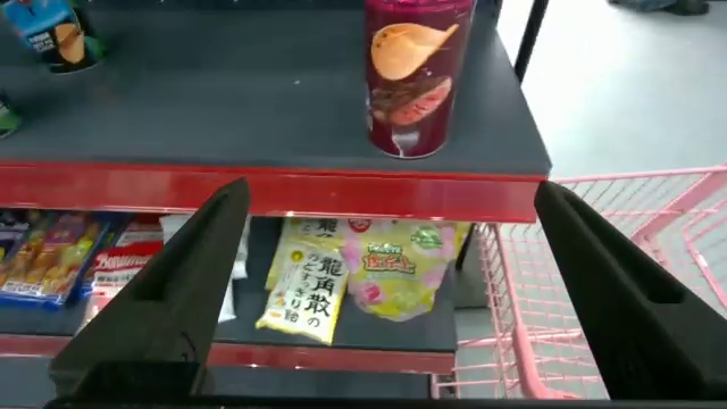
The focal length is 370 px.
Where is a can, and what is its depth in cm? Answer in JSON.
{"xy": [417, 28], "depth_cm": 21.0}
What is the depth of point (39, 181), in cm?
30.2
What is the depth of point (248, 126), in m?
0.316
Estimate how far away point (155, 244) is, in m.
0.684
